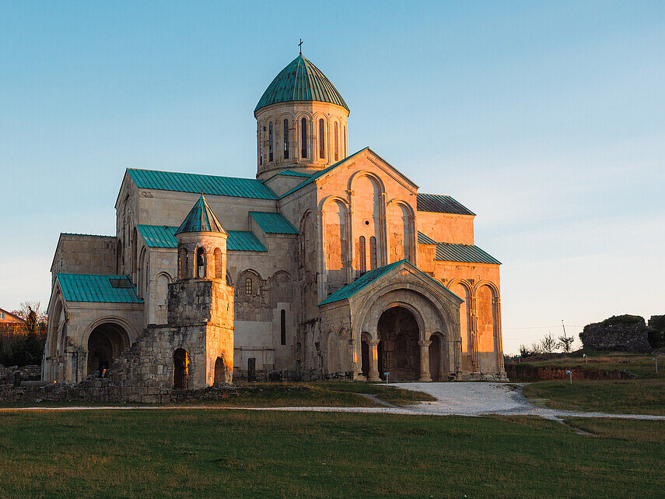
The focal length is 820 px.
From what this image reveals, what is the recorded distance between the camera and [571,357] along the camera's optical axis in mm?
56384

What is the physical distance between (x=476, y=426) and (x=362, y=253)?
21539 mm

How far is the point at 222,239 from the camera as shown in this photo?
1311 inches

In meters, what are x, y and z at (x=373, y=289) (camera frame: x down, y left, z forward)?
(1.81, -1.88, 37.94)

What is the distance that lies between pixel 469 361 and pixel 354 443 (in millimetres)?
28168

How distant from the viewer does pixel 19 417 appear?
21.3 meters

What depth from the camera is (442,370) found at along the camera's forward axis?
131 ft

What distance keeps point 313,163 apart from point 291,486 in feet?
112

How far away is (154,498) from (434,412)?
15663 millimetres

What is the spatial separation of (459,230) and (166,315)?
19813mm

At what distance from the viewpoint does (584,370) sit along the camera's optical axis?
41.6 metres

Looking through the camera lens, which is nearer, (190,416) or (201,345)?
(190,416)

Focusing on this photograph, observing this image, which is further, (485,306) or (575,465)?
(485,306)

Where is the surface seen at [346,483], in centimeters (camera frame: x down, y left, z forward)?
(368, -22, 1312)

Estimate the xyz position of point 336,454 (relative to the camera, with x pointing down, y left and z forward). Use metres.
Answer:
(3.96, -0.07, 16.09)

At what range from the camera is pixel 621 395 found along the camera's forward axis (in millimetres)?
29629

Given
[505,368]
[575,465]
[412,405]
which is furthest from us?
[505,368]

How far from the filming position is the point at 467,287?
46381 millimetres

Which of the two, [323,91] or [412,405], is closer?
[412,405]

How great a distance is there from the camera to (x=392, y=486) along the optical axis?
12900 mm

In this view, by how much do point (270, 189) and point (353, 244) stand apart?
270 inches

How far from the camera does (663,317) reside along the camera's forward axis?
193ft

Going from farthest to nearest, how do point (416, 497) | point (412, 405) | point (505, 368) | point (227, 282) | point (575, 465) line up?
point (505, 368) > point (227, 282) > point (412, 405) > point (575, 465) > point (416, 497)
